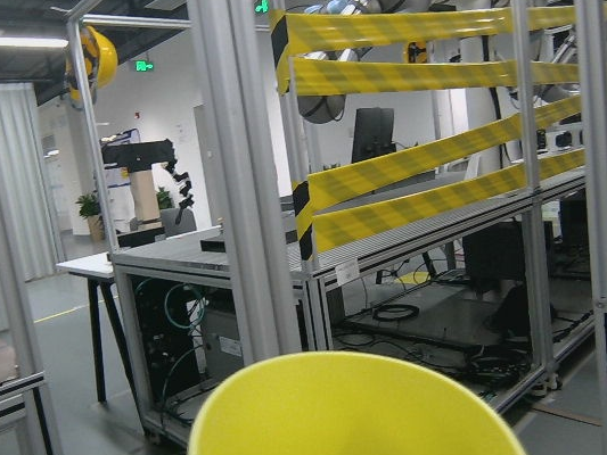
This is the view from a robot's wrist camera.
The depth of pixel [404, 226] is 5ft.
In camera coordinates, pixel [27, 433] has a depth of 3ft.
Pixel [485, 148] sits 6ft from the camera.
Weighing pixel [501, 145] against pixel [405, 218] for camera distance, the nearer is pixel [405, 218].
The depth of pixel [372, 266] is 5ft.
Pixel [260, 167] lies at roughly 1ft from the camera.
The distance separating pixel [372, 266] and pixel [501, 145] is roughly 3ft.
